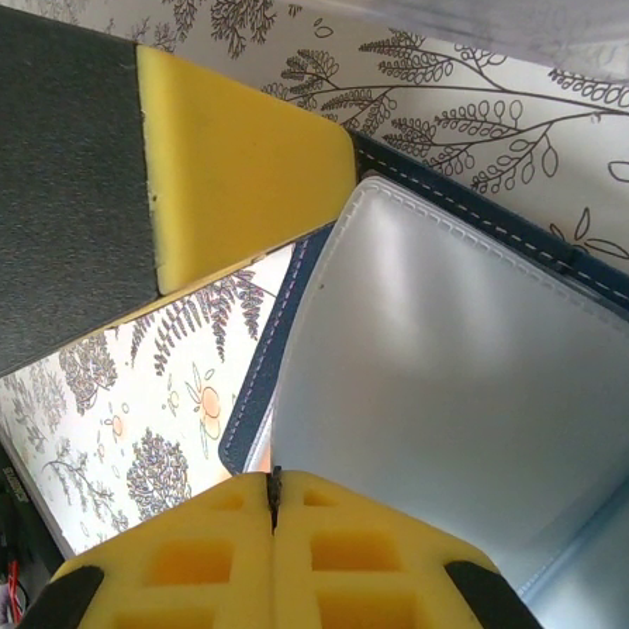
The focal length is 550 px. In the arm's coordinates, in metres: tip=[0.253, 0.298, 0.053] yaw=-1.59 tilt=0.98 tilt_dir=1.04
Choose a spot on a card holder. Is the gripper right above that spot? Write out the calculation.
Card holder: pixel (473, 349)
Spot straight below the gripper: (411, 454)
Gap right in the image ≈ 0.015 m
Gap up in the image ≈ 0.023 m
Image right, in the arm's axes = (cos(yaw), sin(yaw)) = (cos(-1.59), sin(-1.59)) = (-0.019, -1.000)
Image up, in the arm's axes = (-sin(yaw), cos(yaw)) = (1.000, -0.019)
Move = gap right × image right + gap up × image up = 0.015 × (-0.019, -1.000) + 0.023 × (1.000, -0.019) = (0.023, -0.015) m
New position = tip + move = (0.253, 0.298) + (0.023, -0.015) = (0.276, 0.283) m
Length of the move = √(0.023² + (-0.015)²) = 0.027 m
Lined up (within 0.02 m)? 0.027 ≥ 0.02, so no
